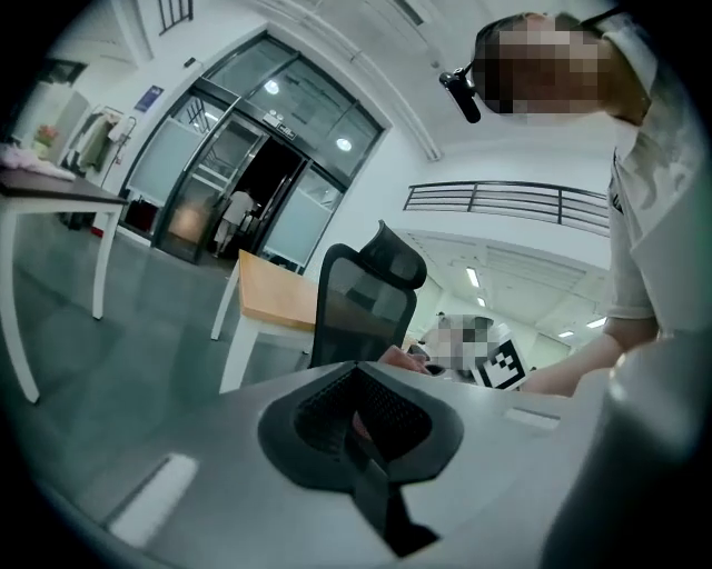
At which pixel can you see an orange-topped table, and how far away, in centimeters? (273, 306), 45 cm
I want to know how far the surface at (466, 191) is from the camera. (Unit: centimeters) 268
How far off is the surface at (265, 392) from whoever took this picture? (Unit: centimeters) 6
